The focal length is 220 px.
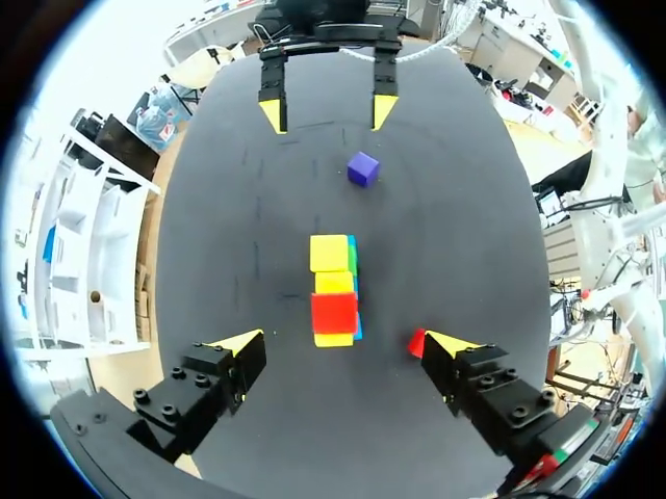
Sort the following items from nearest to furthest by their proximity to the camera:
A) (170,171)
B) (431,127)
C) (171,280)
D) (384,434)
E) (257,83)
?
(384,434) < (171,280) < (431,127) < (257,83) < (170,171)

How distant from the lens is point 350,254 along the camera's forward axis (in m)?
0.216

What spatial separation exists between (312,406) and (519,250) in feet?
1.249

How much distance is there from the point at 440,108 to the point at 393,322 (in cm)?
38.2

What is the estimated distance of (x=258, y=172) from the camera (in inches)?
11.89

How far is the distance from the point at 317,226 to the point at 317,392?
22.0cm

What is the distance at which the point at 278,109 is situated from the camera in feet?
0.545

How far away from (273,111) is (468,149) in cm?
31.0

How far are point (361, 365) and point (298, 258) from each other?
0.518ft

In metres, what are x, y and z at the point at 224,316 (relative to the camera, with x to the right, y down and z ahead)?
(-0.166, 0.087, 0.266)

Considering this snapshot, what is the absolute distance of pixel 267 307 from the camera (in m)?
0.266

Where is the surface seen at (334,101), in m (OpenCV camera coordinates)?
(-0.015, -0.275, 0.324)

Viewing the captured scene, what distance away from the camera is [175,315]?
10.58 inches

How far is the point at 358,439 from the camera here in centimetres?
22.5

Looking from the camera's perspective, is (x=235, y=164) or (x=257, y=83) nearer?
(x=235, y=164)

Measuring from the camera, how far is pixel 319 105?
32.3 centimetres

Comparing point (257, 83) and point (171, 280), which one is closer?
point (171, 280)

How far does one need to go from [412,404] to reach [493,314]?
167mm

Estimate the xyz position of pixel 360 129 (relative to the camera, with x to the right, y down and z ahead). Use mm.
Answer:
(28, -199, 308)

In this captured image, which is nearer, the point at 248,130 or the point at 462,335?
the point at 462,335

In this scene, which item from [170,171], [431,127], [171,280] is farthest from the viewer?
[170,171]

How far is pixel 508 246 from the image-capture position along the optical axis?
263mm

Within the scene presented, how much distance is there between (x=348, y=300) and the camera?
0.484 ft
